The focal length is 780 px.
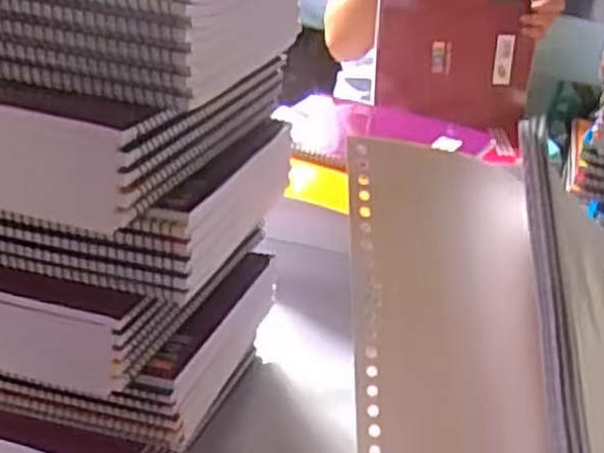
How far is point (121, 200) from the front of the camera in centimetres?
45.2

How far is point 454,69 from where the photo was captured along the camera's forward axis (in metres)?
1.20

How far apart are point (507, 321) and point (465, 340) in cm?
1.8

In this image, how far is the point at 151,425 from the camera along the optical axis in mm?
535

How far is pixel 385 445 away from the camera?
0.24 meters

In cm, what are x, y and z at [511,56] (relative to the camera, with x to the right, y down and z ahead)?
(31.6, -25.1, 119.2)

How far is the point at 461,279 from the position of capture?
0.27 meters

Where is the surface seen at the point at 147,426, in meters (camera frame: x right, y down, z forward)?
(-0.105, 0.137, 0.535)

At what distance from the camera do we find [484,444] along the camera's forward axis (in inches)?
9.41

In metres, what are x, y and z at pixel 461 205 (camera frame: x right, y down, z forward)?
(0.058, -0.007, 0.282)

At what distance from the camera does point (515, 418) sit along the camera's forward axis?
9.56 inches

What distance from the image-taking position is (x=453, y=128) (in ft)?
4.01

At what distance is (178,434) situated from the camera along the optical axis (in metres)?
0.54
